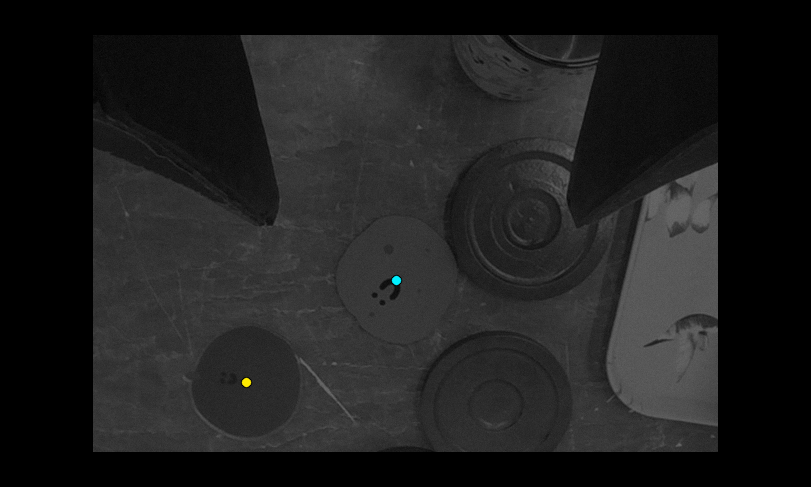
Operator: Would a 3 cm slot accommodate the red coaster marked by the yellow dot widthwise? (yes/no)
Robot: no
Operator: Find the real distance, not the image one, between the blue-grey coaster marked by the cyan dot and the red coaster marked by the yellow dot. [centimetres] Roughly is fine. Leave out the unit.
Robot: 13
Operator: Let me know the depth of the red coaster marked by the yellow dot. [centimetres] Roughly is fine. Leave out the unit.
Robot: 38
